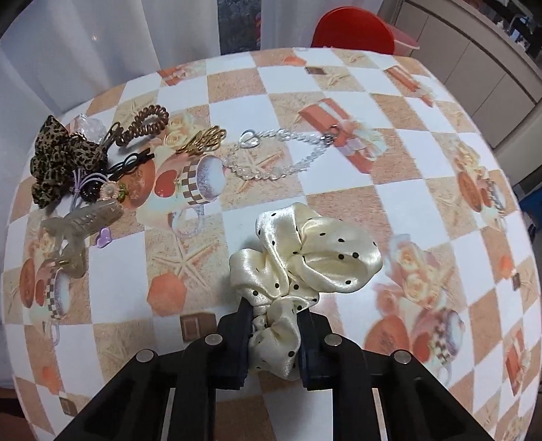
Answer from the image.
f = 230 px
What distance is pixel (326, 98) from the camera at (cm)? about 22.5 centimeters
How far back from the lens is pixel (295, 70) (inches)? about 9.7 inches
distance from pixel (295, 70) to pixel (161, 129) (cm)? about 18.0 centimeters
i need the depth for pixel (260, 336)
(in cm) about 8.6 centimeters
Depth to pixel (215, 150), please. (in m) about 0.189 meters
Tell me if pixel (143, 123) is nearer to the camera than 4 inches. no
